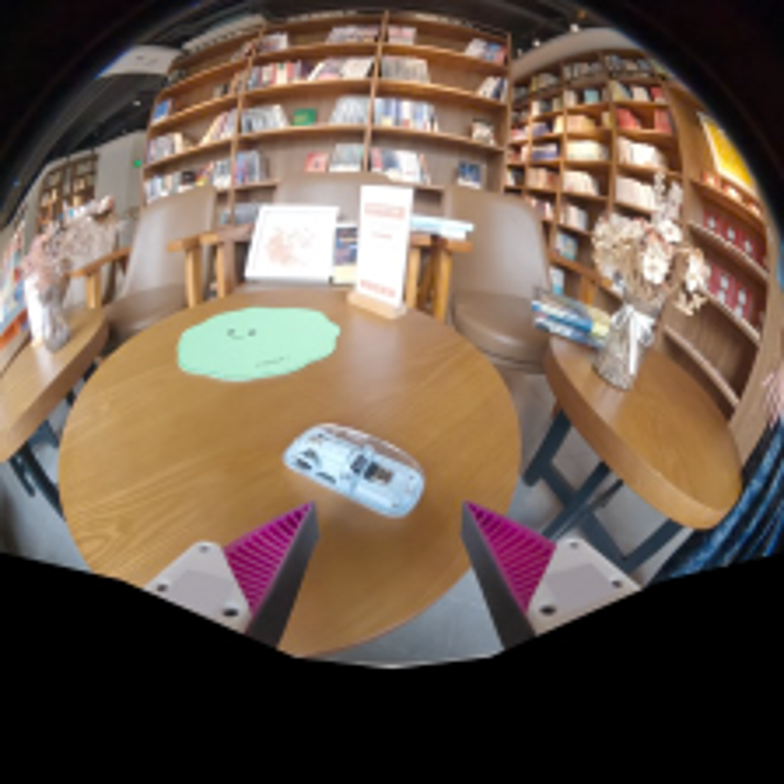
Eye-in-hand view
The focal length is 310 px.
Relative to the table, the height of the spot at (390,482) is 16 mm.
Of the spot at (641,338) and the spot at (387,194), the spot at (387,194) is higher.
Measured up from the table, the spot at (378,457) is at 20 mm.
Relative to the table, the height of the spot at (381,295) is 27 mm.
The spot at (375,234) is 131 mm above the table.
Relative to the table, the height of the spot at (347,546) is 0 mm.
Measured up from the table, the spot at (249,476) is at 0 mm.
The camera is 205 mm above the table.
